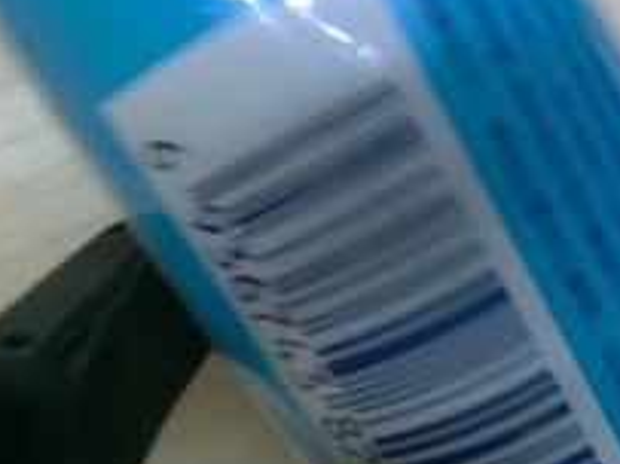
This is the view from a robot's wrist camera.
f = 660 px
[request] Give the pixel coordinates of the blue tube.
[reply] (413,203)
